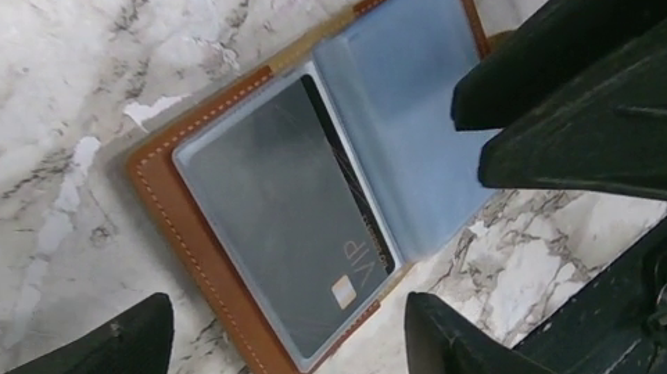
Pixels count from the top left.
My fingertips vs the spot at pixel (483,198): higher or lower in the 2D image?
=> lower
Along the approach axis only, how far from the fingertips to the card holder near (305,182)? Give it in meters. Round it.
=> 0.06 meters
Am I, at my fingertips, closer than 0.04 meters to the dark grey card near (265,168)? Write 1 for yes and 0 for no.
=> 0
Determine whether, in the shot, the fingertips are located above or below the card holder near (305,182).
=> below
